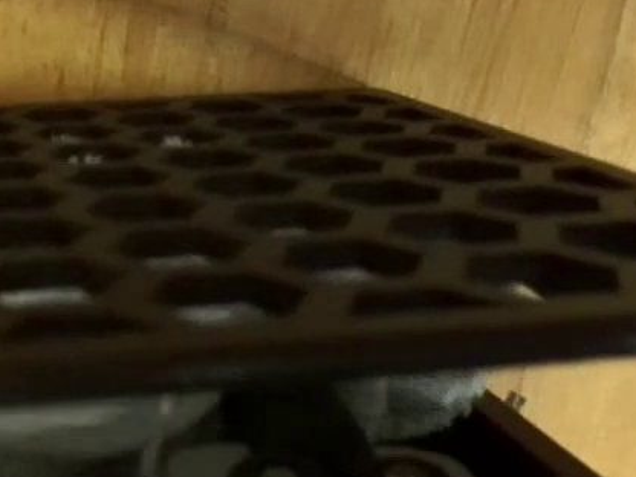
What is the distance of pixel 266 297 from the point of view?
0.112m

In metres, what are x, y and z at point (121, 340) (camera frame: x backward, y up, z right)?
(-0.095, -0.009, -0.017)

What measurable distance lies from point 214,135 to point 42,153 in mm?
30

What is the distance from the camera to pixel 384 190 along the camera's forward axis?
0.501 feet

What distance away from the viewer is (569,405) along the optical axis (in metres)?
0.274

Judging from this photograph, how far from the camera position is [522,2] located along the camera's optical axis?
243 millimetres

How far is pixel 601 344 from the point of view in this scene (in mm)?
106

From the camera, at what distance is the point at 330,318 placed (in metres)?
0.104

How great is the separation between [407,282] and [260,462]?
3.3 centimetres

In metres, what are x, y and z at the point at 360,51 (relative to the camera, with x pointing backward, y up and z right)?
(-0.233, 0.038, 0.007)

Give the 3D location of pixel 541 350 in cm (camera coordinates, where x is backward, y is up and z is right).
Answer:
(-10.4, -1.0, 1.9)

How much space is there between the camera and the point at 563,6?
246mm

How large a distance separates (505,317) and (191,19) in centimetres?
13.1

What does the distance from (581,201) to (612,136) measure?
0.118 m

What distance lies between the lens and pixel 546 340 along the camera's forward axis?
0.341 feet

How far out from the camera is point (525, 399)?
0.270m
